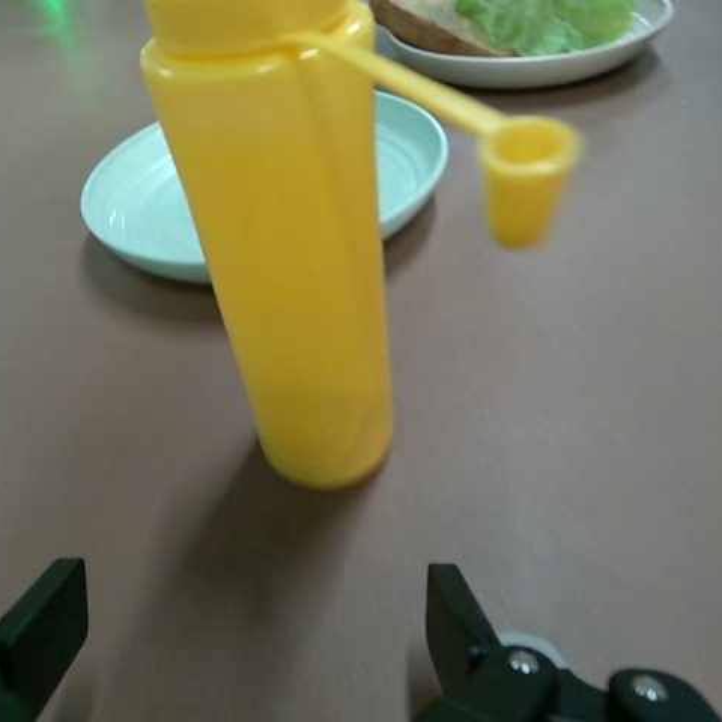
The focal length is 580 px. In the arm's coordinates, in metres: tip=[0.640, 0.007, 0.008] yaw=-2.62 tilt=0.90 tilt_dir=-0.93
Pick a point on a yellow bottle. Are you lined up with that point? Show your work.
Yellow bottle: pixel (263, 116)
Where the gripper would land, going straight down: (268, 591)
Error right in the picture ≈ 0.021 m
Error up in the picture ≈ 0.036 m
Picture right, in the arm's axes = (cos(yaw), sin(yaw)) = (cos(-2.62), sin(-2.62)) = (-0.867, -0.498)
Picture up, in the arm's axes = (-sin(yaw), cos(yaw)) = (0.498, -0.867)
Move = error right × picture right + error up × picture up = 0.021 × (-0.867, -0.498) + 0.036 × (0.498, -0.867) = (0.000, -0.042) m
Goal = tip + move = (0.640, 0.007) + (0.000, -0.042) = (0.640, -0.035) m
Distance to move = √(0.000² + (-0.042)²) = 0.042 m
Lined up (within 0.02 m)? 0.042 ≥ 0.02, so no
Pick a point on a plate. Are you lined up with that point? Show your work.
Plate: pixel (134, 199)
Where the gripper would land, going straight down: (268, 591)
Error right in the picture ≈ -0.082 m
Error up in the picture ≈ 0.231 m
Picture right, in the arm's axes = (cos(yaw), sin(yaw)) = (cos(-2.62), sin(-2.62)) = (-0.867, -0.498)
Picture up, in the arm's axes = (-sin(yaw), cos(yaw)) = (0.498, -0.867)
Move = error right × picture right + error up × picture up = -0.082 × (-0.867, -0.498) + 0.231 × (0.498, -0.867) = (0.186, -0.159) m
Goal = tip + move = (0.640, 0.007) + (0.186, -0.159) = (0.826, -0.152) m
Distance to move = √(0.186² + (-0.159)²) = 0.245 m
Lined up (within 0.02 m)? 0.245 ≥ 0.02, so no
